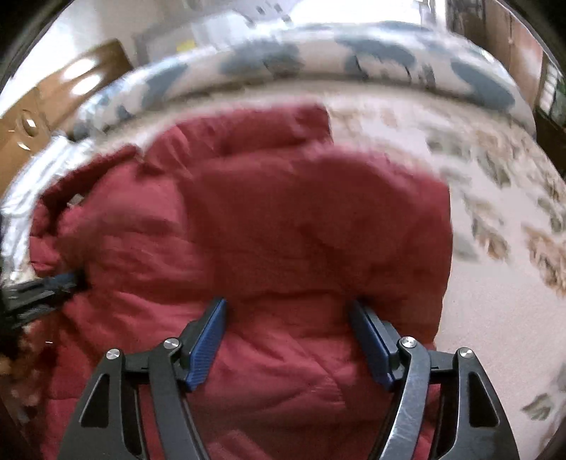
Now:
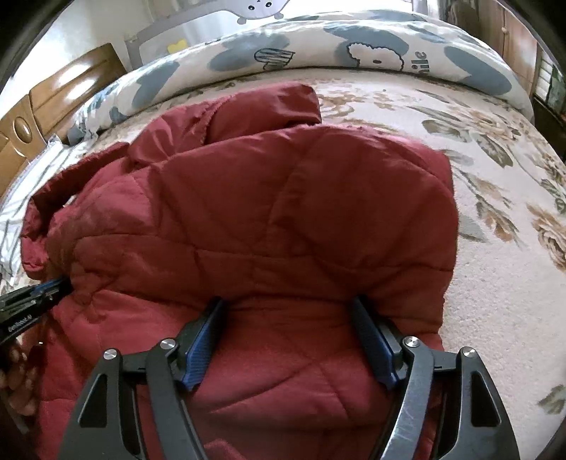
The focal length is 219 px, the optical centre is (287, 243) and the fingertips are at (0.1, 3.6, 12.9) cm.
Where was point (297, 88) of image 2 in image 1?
[312, 110]
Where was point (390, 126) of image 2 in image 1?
[396, 143]
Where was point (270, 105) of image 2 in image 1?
[286, 124]
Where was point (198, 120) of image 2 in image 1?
[215, 133]
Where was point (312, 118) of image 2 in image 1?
[324, 136]
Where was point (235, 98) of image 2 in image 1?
[252, 115]
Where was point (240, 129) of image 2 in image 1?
[257, 144]
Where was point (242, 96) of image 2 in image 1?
[259, 114]
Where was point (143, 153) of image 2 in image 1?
[158, 161]
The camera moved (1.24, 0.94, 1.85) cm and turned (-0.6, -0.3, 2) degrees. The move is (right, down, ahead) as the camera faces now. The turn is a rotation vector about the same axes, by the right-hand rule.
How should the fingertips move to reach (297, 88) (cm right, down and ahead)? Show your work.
In image 1: (312, 110)
Lens distortion: too large to triangulate
Estimated depth ≈ 19.4 cm
Right of the camera ≈ 1.1 cm
Down from the camera ≈ -16.9 cm
From the fingertips = (right, down, depth) - fingertips = (1.1, -16.9, 19.4) - (0.1, 3.6, 12.9) = (1.0, -20.5, 6.5) cm
Between the fingers? no
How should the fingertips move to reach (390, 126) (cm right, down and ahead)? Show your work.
In image 1: (396, 143)
Lens distortion: too large to triangulate
Estimated depth ≈ 23.8 cm
Right of the camera ≈ 13.7 cm
Down from the camera ≈ -15.6 cm
From the fingertips = (right, down, depth) - fingertips = (13.7, -15.6, 23.8) - (0.1, 3.6, 12.9) = (13.6, -19.2, 10.9) cm
Between the fingers? no
